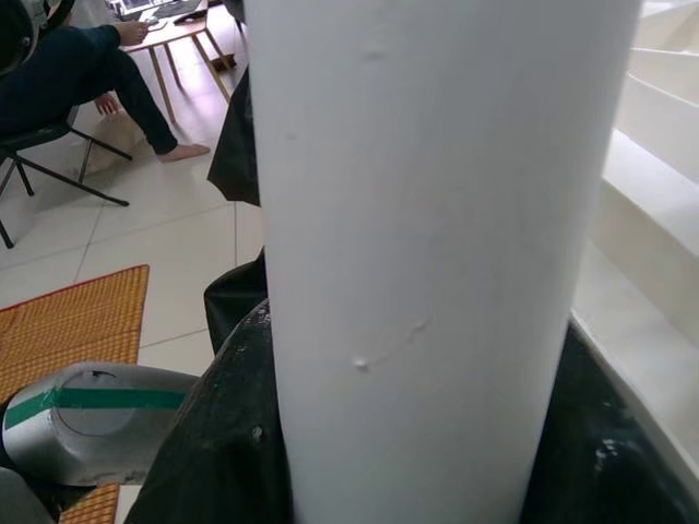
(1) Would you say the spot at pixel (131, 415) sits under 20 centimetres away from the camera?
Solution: No.
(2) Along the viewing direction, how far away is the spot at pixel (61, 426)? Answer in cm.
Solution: 27.3 centimetres.
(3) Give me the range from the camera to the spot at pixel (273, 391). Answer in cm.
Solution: The depth is 6.1 centimetres.
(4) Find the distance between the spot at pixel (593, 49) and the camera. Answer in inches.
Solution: Roughly 1.9 inches from the viewpoint.
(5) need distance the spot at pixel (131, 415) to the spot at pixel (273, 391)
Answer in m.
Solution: 0.297 metres
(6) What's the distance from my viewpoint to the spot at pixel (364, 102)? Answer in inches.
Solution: The spot at pixel (364, 102) sits about 2.0 inches away.
